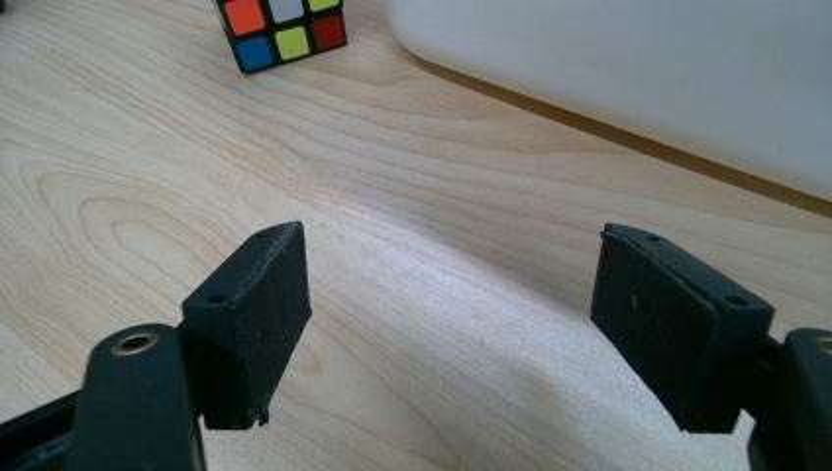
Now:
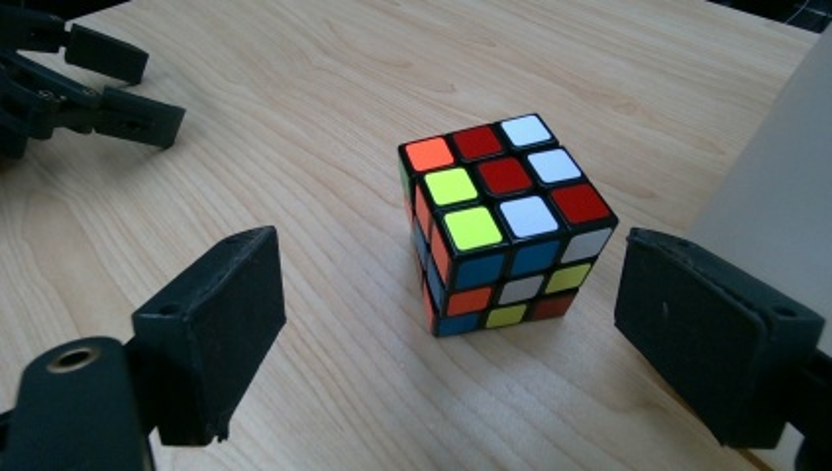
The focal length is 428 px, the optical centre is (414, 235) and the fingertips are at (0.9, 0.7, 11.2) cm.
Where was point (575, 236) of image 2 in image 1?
out of view
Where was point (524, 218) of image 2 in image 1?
out of view
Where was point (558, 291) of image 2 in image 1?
[322, 9]
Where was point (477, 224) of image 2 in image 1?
out of view
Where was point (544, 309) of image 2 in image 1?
[323, 36]
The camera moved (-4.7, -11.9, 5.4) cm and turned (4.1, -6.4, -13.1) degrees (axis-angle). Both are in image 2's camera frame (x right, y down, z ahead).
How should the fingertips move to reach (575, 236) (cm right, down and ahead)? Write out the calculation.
In image 1: out of view, so can't triangulate
Estimated depth ≈ 13.1 cm
Right of the camera = (x - centre x) · depth / focal length = (575 - 414) · 13.1 / 428 = 4.9 cm
Down from the camera = (y - centre y) · depth / focal length = (236 - 235) · 13.1 / 428 = 0.0 cm
Offset = (right, down, depth) - fingertips = (4.9, 0.0, 13.1) - (0.9, 0.7, 11.2) = (4.0, -0.7, 1.9) cm
Between the fingers? no
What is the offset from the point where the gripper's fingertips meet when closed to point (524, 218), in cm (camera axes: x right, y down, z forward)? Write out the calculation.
In image 1: out of view, so can't triangulate
Estimated depth ≈ 13.1 cm
Right of the camera = (x - centre x) · depth / focal length = (524 - 414) · 13.1 / 428 = 3.4 cm
Down from the camera = (y - centre y) · depth / focal length = (218 - 235) · 13.1 / 428 = -0.5 cm
Offset = (right, down, depth) - fingertips = (3.4, -0.5, 13.1) - (0.9, 0.7, 11.2) = (2.5, -1.2, 1.9) cm
Between the fingers? no
